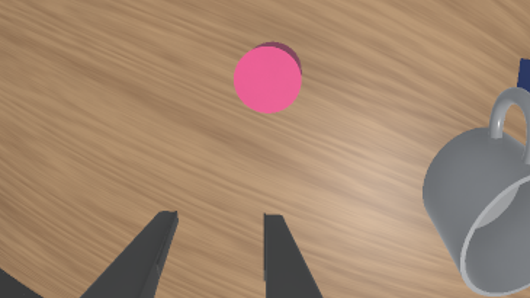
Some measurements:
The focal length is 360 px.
Q: From fingertips to the cylinder, what's the distance? Use millimeters.
A: 89
Q: From the camera, how far is the mug? Use millimeters.
A: 213
Q: The mug: left or right of the hand?
A: right
Q: If I want the jaws centered on the mug vertically in the wrist view, how far up or down do I go? Use millimeters. Count down as positive.
A: 67
